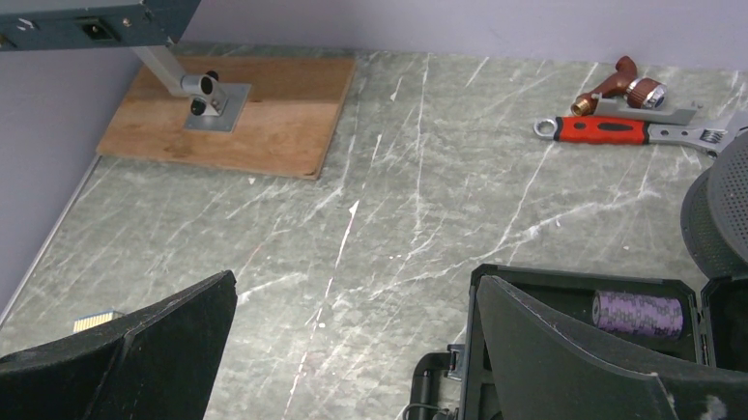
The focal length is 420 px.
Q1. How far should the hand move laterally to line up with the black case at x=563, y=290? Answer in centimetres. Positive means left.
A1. -20.5

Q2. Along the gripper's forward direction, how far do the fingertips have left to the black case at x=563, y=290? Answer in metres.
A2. 0.151

